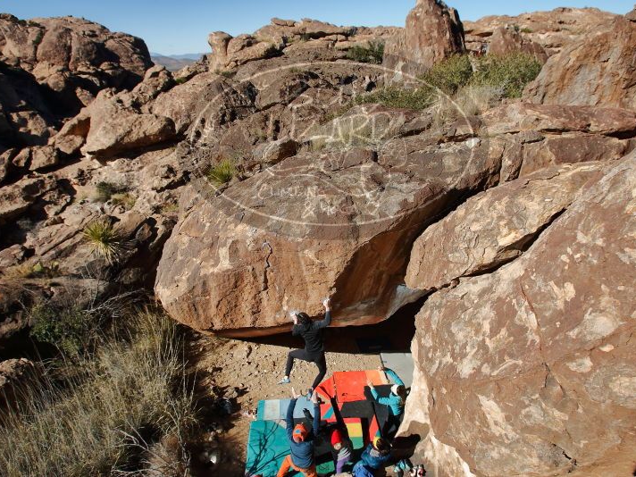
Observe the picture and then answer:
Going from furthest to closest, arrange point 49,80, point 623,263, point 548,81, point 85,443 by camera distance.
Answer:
point 49,80 > point 548,81 > point 85,443 > point 623,263

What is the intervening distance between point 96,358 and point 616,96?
367 inches

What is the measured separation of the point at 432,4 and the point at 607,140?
1001 cm

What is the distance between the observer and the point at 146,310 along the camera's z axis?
7.26 meters

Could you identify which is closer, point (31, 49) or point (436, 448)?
point (436, 448)

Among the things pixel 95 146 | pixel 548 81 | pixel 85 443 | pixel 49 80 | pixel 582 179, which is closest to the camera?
pixel 582 179

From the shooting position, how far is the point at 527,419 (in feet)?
10.2

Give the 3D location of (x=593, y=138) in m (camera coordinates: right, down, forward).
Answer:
(3.65, -1.32, 4.74)

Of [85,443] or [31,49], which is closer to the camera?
[85,443]

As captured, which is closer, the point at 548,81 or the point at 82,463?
the point at 82,463

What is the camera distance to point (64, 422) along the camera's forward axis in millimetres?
5289

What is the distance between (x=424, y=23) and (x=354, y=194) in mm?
9838

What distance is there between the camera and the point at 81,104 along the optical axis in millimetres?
20426

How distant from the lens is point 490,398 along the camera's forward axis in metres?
3.35

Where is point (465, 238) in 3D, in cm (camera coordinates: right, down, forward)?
(180, 0, 444)

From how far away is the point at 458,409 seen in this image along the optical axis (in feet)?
12.2

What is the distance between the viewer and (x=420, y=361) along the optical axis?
461 cm

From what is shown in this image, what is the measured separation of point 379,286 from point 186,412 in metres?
3.49

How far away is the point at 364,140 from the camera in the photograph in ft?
22.1

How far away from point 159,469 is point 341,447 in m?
2.29

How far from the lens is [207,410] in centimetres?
602

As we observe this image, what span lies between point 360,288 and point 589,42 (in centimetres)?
515

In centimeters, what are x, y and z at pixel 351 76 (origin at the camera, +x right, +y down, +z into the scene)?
(122, -585, 1330)
